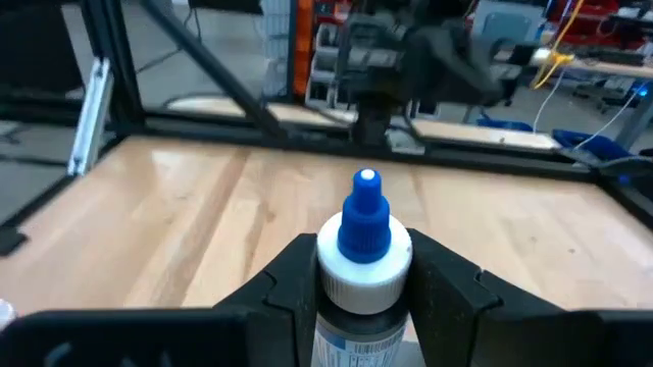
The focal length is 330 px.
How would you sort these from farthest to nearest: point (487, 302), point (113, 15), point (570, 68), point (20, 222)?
point (570, 68), point (113, 15), point (20, 222), point (487, 302)

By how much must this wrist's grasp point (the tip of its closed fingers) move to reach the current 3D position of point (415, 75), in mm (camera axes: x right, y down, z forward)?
(61, -108, 162)

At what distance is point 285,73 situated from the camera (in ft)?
7.85

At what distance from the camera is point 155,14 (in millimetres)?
393

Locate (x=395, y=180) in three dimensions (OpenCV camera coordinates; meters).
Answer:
(0.093, -0.006, 0.458)

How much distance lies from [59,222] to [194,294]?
0.569 ft

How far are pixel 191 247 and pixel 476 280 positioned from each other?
0.30m

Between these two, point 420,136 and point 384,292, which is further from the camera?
point 420,136

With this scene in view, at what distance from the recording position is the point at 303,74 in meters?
2.27

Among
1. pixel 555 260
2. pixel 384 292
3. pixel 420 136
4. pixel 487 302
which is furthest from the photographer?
pixel 420 136

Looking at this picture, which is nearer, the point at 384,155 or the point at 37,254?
the point at 37,254

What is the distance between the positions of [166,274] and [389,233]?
0.868ft

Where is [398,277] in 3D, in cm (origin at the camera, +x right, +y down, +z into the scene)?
(1.9, 2.5, 8.8)

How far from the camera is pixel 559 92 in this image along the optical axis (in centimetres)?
361.2

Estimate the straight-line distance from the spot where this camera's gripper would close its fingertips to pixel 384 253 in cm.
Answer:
2.0

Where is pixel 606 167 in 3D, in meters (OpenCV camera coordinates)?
(0.424, -0.026, 0.497)

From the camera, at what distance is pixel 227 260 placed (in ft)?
1.02

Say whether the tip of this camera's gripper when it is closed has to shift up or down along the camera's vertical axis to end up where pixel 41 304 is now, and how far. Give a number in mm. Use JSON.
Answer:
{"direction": "down", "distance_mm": 75}

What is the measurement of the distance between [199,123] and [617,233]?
0.59m

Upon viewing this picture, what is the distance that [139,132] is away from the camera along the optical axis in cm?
48.0

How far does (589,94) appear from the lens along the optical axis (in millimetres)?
3549

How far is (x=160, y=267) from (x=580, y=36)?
4765mm

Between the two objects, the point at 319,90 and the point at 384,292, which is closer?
the point at 384,292

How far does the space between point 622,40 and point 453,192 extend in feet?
14.04

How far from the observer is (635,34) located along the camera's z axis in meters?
3.22

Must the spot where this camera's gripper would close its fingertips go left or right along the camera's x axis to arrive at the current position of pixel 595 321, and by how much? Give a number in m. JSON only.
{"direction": "right", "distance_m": 0.020}

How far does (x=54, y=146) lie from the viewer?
44.7 cm
